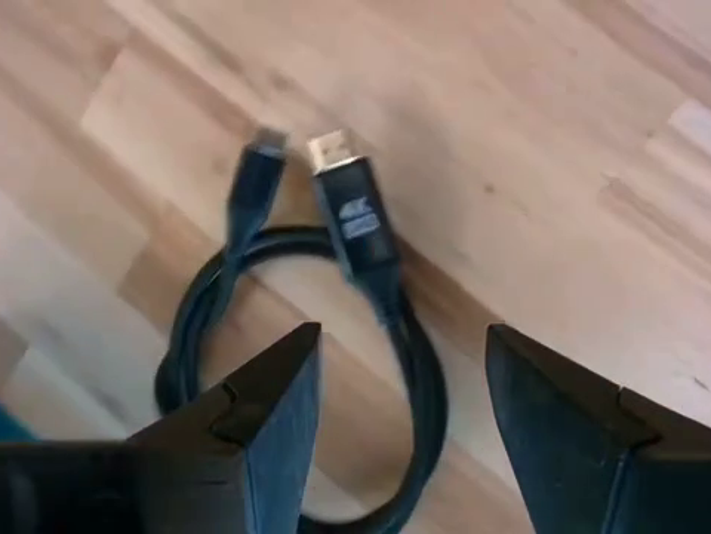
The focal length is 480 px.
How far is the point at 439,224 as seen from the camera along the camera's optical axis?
161 millimetres

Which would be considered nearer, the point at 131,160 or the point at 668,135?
the point at 668,135

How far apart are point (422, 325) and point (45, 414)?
0.167 meters

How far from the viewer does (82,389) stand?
200 millimetres

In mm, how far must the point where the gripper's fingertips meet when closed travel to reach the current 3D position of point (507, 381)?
24

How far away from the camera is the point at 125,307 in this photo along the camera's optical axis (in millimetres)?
191

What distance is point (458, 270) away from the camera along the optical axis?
0.162 metres

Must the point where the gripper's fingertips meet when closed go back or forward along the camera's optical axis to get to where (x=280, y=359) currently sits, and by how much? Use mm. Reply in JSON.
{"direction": "back", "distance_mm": 25}

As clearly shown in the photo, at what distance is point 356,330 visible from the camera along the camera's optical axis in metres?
0.172

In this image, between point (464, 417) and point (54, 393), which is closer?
point (464, 417)

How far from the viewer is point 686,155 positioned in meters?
0.143

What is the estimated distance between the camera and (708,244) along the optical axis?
14.4cm

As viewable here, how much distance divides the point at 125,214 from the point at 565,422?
0.172 m

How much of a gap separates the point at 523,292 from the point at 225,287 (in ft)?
0.336

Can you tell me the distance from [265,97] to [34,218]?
110mm

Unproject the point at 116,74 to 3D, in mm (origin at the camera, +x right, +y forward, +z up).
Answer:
(-90, 181, 72)

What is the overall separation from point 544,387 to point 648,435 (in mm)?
20

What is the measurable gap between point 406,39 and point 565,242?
84 millimetres

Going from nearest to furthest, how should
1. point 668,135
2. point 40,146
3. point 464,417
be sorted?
point 668,135, point 464,417, point 40,146

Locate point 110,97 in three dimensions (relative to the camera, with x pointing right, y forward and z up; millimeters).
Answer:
(-93, 182, 64)

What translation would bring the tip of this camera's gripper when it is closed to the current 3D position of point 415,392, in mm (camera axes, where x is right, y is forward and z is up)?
(7, 49, -21)

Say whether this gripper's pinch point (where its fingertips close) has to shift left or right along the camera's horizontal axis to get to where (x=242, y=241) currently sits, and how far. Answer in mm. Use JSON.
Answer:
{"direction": "left", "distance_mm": 50}

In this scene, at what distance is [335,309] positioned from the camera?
0.172m

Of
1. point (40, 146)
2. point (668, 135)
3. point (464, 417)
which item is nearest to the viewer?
point (668, 135)

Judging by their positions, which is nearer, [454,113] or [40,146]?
[454,113]

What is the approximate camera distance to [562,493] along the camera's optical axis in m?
0.074

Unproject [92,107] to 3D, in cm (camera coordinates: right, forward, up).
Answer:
(-10.0, 18.5, 6.1)
